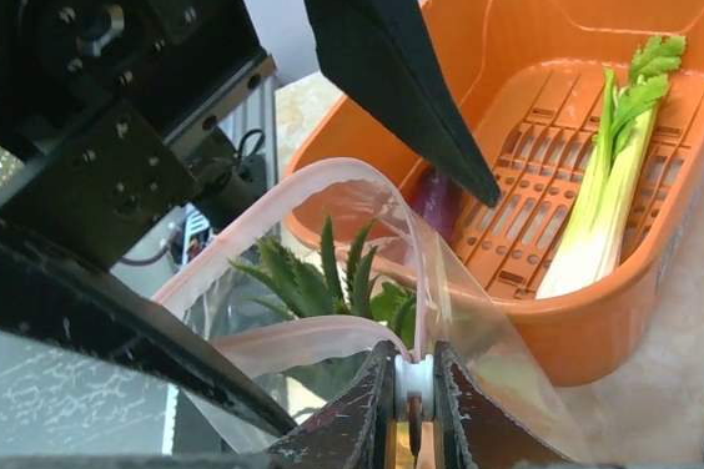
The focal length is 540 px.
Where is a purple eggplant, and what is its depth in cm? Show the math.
Location: (437, 197)
Opposite edges: (419, 182), (457, 218)
Size in pixels = √((457 - 419)² + (218 - 182)²) = 52 px
Actual size ≈ 5.0 cm
Distance from the camera = focal length · actual size / size in pixels = 540 · 5.0 / 52 = 51.9 cm
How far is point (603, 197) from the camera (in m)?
0.44
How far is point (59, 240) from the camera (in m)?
0.14
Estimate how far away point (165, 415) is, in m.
0.53
